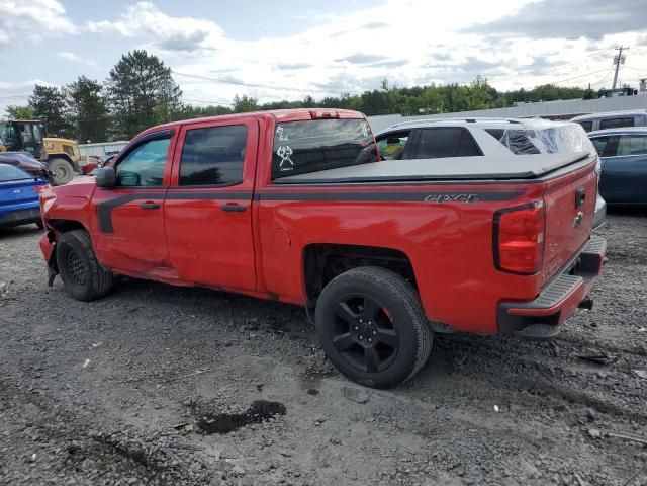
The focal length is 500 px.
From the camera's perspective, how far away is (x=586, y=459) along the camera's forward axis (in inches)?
103

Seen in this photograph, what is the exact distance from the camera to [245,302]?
209 inches

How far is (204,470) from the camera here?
271 centimetres

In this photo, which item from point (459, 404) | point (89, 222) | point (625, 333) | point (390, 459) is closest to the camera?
point (390, 459)

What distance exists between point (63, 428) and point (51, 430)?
72mm

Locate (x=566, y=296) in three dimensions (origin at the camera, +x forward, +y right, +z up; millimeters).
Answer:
(2914, 1429, -312)

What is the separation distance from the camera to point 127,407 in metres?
3.39

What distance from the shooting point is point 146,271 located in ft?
16.1

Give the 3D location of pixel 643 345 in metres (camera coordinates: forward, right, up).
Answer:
(3.85, 2.49, -0.80)

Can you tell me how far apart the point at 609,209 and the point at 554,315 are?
7890 mm

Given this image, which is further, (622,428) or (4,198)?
(4,198)

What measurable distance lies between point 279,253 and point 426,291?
120cm

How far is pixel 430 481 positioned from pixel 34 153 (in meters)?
26.1

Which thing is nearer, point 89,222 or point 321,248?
point 321,248

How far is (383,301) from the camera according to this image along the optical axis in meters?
3.21

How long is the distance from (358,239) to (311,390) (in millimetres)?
1138

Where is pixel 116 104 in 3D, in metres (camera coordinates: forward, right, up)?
(72.31, -30.15, 20.13)

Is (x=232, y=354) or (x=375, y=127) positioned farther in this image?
(x=375, y=127)

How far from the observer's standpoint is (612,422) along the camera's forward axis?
2922mm

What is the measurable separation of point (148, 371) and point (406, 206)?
2433mm

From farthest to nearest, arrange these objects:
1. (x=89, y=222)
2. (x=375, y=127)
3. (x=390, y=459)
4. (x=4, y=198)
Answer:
1. (x=375, y=127)
2. (x=4, y=198)
3. (x=89, y=222)
4. (x=390, y=459)

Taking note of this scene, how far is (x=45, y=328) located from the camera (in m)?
4.95

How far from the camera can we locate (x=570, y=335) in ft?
13.5
